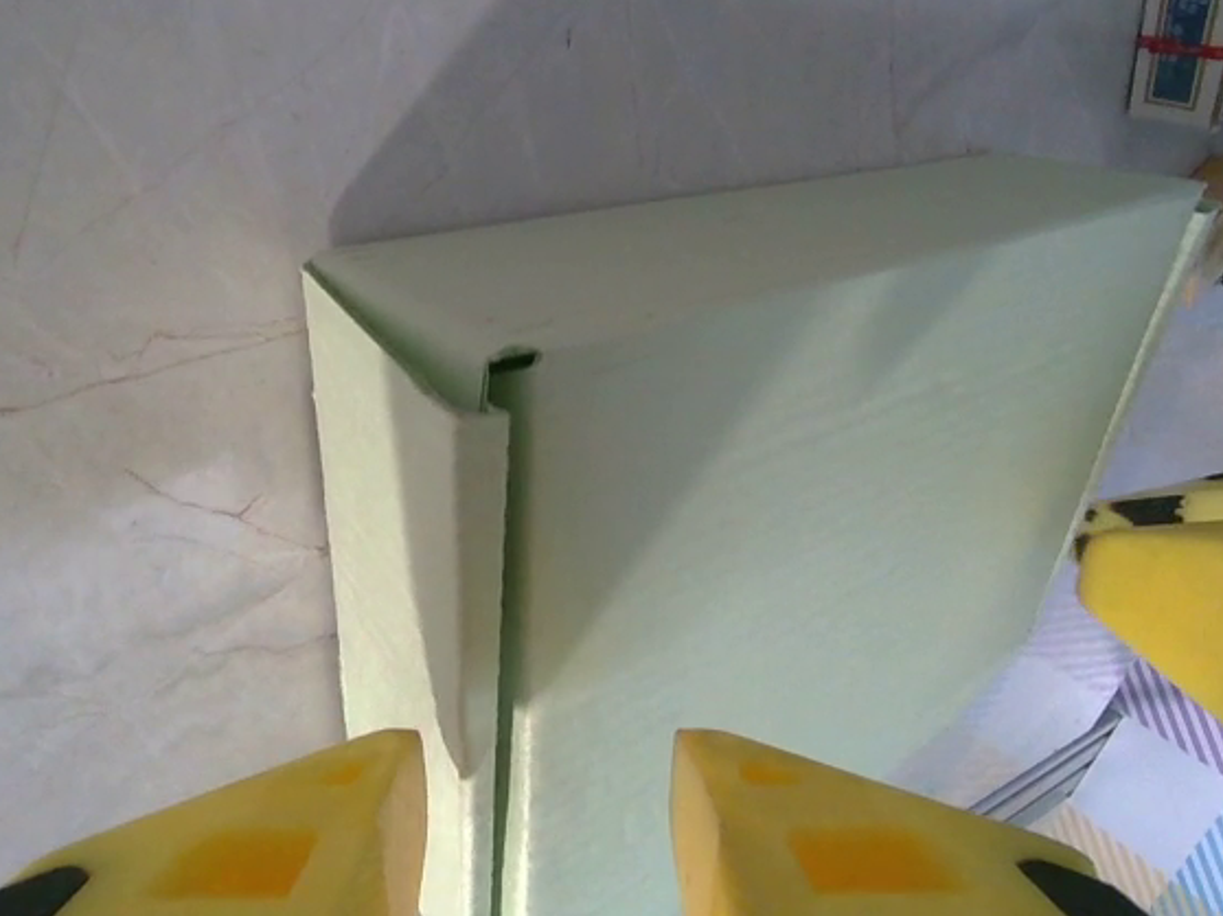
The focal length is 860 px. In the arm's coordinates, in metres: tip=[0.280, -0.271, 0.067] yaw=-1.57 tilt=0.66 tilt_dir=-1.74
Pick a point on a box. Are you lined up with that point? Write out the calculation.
Box: at (1195, 64)
Spot straight below the gripper: (519, 743)
Gap right in the picture ≈ 0.194 m
Gap up in the picture ≈ 0.051 m
Picture right, in the arm's axes = (cos(yaw), sin(yaw)) = (cos(-1.57), sin(-1.57)) = (0.001, -1.000)
Picture up, in the arm's axes = (-sin(yaw), cos(yaw)) = (1.000, 0.001)
Move = gap right × picture right + gap up × picture up = 0.194 × (0.001, -1.000) + 0.051 × (1.000, 0.001) = (0.051, -0.194) m
New position = tip + move = (0.280, -0.271) + (0.051, -0.194) = (0.331, -0.465) m
Length of the move = √(0.051² + (-0.194)²) = 0.201 m
Lined up (within 0.02 m)? 0.201 ≥ 0.02, so no
